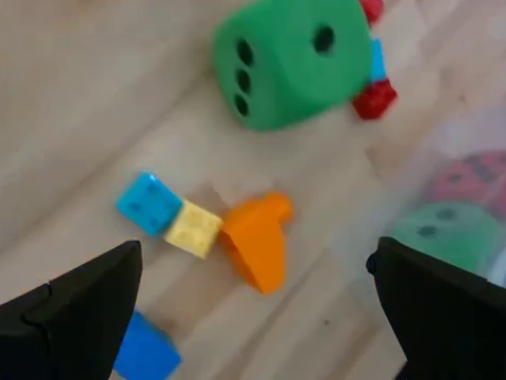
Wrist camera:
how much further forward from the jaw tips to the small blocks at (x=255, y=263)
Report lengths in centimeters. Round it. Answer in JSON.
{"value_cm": 12}
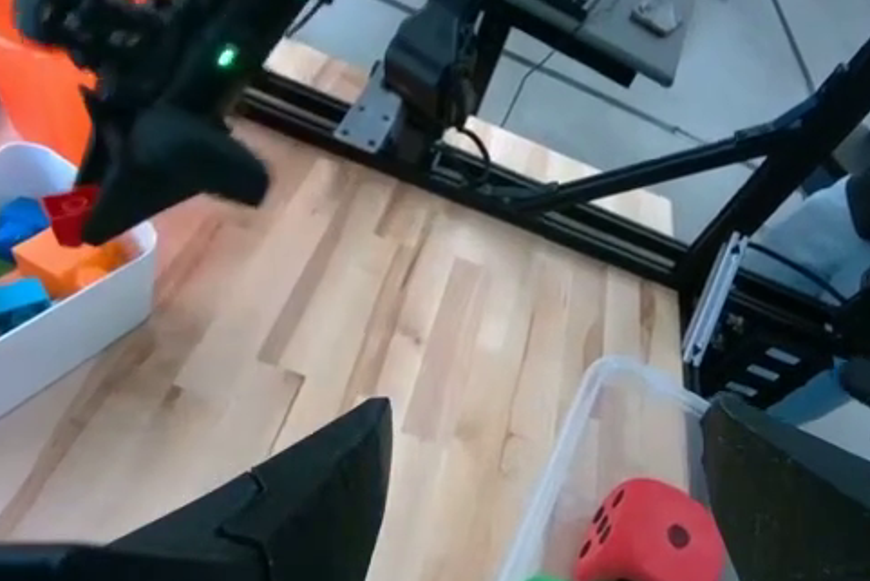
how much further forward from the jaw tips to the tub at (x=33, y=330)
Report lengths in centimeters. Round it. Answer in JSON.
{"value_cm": 23}
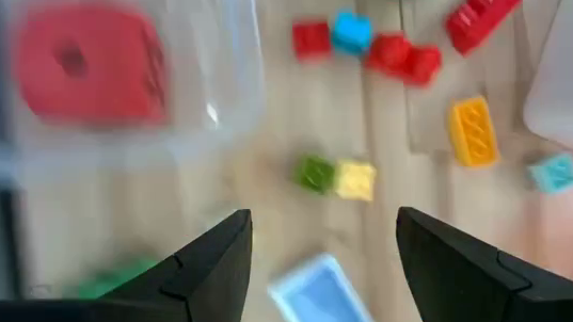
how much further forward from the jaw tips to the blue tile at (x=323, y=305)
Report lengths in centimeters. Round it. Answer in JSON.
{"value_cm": 16}
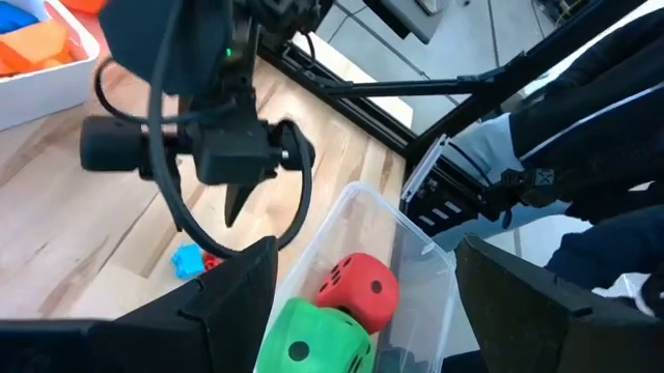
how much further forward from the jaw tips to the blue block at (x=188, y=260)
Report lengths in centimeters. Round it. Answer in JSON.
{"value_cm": 22}
